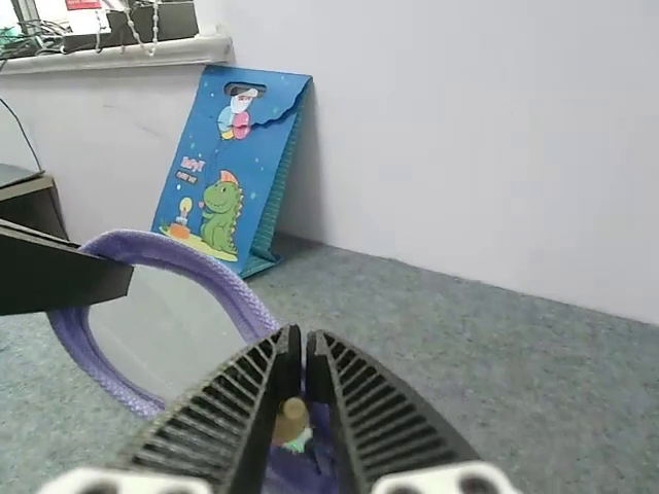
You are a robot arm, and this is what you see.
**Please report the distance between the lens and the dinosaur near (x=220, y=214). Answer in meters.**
0.585m

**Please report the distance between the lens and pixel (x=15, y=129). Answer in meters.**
1.114m

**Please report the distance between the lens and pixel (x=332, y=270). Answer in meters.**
0.570m

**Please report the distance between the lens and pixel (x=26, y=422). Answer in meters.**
0.375m

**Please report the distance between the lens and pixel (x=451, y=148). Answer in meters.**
0.491m

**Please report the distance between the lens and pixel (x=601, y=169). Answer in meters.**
0.416m

